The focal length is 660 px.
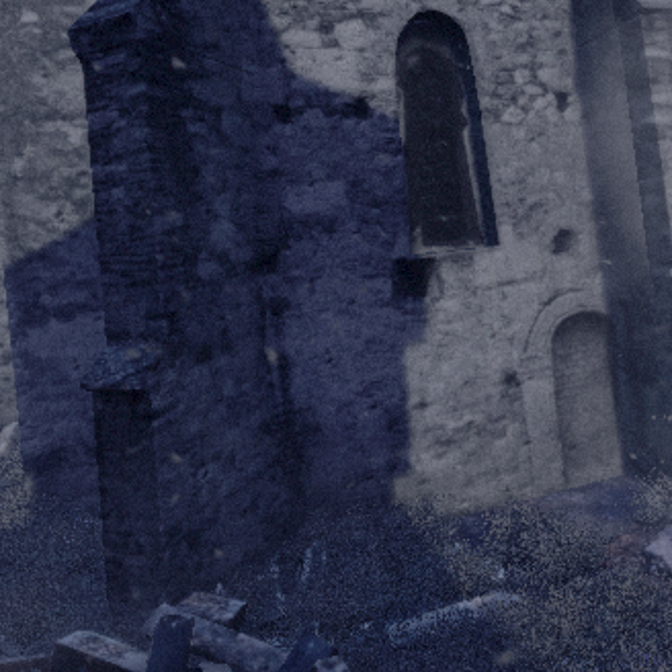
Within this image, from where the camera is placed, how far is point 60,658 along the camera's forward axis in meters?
4.93

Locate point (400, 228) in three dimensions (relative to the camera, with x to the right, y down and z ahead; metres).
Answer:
(0.69, -1.14, 6.75)

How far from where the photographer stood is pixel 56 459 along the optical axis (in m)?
8.81

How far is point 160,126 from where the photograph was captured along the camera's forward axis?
5385mm

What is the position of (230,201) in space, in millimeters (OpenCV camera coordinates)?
(-932, -1262, 6140)

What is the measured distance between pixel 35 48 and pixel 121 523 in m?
5.89

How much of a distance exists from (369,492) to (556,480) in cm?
213

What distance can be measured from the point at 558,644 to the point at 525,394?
3.13 m

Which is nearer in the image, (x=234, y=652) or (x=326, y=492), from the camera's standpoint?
(x=234, y=652)

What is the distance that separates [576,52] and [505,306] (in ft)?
10.1

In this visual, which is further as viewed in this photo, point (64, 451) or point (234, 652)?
point (64, 451)

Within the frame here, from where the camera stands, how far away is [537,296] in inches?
279

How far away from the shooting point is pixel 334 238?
6664 millimetres

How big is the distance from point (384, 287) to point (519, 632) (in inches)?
133

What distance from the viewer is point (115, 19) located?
16.9ft

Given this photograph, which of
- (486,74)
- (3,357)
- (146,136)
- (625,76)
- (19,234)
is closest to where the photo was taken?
(146,136)

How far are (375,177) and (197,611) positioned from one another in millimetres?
4052

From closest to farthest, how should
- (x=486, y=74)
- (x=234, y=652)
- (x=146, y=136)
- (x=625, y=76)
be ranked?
(x=234, y=652) < (x=146, y=136) < (x=625, y=76) < (x=486, y=74)

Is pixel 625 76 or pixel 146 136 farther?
pixel 625 76

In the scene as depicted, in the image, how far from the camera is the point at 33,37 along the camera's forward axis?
8.21 m

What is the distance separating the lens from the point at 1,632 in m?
6.28

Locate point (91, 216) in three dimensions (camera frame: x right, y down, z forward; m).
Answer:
(-2.93, -1.54, 8.54)

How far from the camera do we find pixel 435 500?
6483 mm
